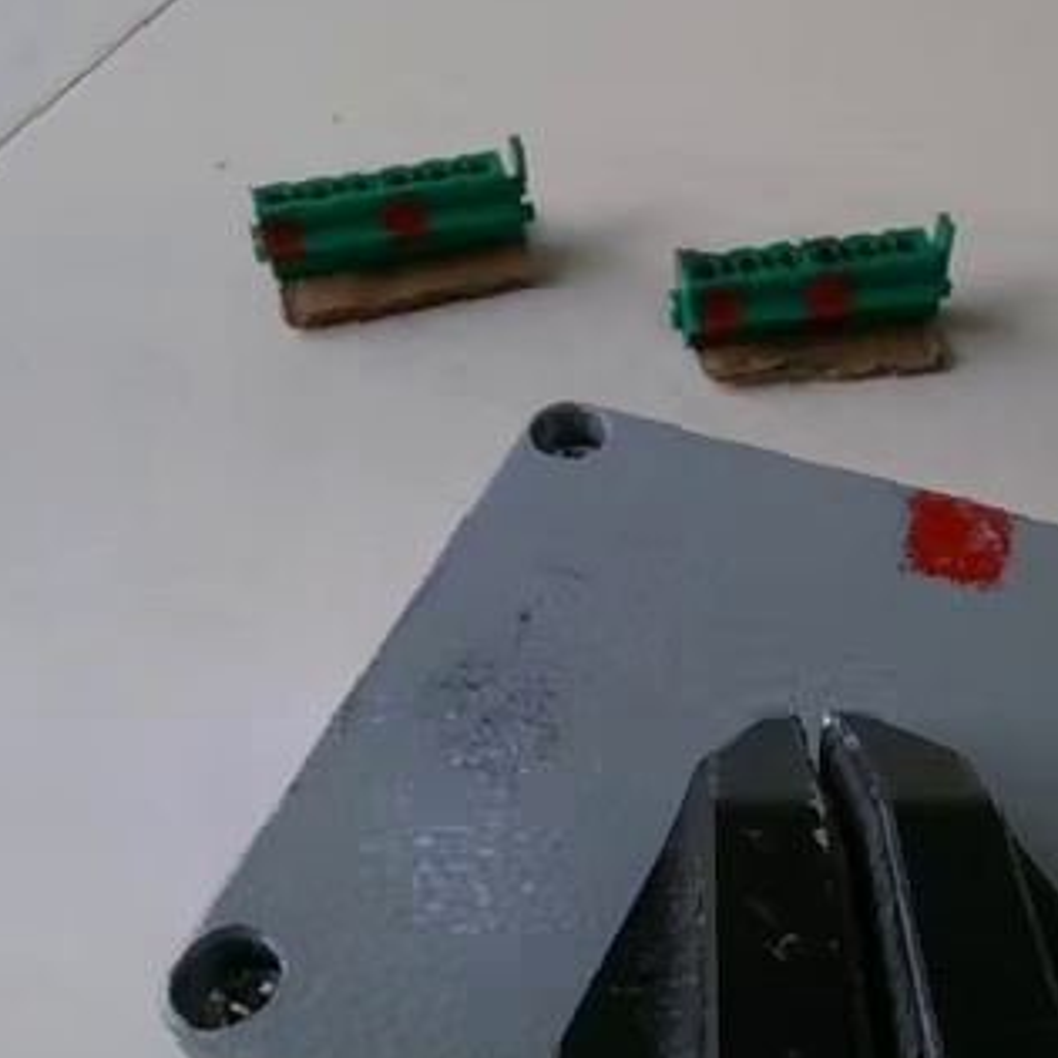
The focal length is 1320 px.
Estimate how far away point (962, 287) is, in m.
0.232
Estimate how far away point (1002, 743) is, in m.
0.108
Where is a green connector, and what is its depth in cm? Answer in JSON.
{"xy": [431, 209], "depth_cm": 21.9}
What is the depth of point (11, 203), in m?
0.236
